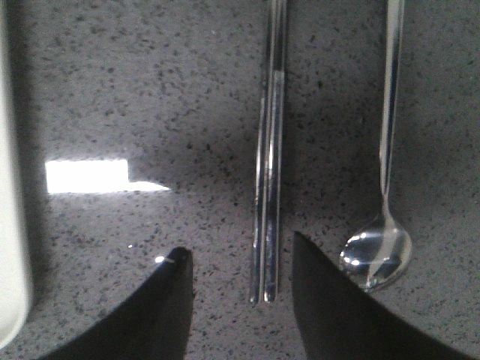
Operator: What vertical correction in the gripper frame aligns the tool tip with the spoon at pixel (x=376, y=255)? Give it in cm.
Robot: down: 3.5 centimetres
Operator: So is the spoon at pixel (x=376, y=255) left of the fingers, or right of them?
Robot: right
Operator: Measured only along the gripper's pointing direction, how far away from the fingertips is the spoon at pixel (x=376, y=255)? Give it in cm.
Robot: 6.3 centimetres
